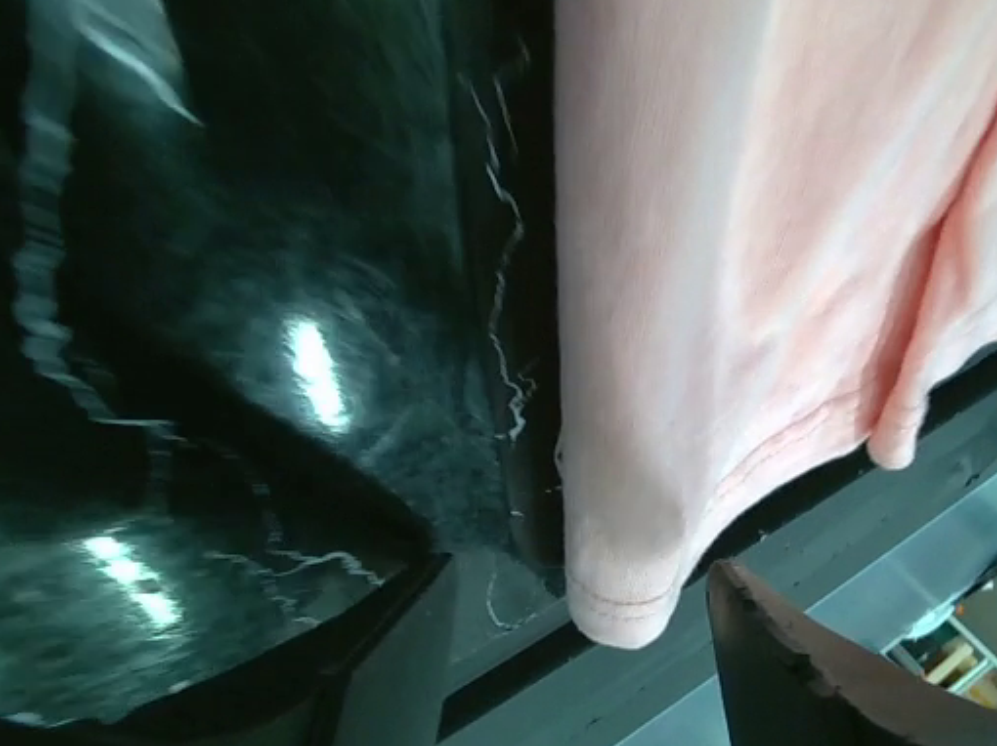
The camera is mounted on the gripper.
<question>Is the pink cloth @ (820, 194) right of the gripper or left of it?
(A) left (B) right</question>
<answer>(B)</answer>
<question>How much reach is still needed along the approach axis to get level with the pink cloth?
(A) 3.2cm (B) 1.8cm</question>
<answer>(A)</answer>
